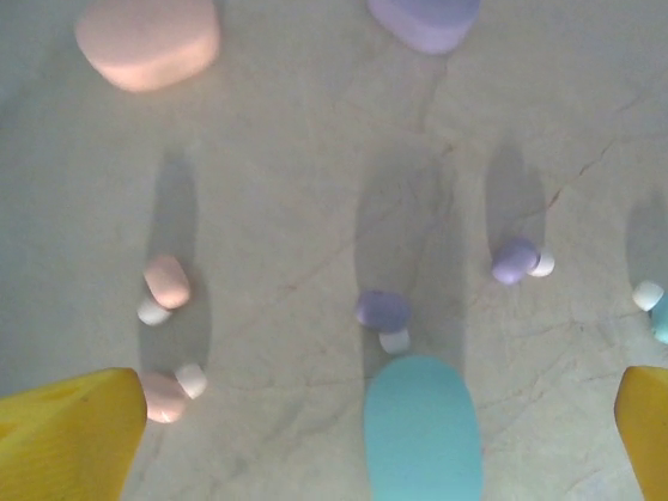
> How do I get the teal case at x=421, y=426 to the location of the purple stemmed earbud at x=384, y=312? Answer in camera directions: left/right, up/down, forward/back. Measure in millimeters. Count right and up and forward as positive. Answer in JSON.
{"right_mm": -13, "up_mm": 35, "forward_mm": 23}
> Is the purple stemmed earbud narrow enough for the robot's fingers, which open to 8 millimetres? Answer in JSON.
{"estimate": false}
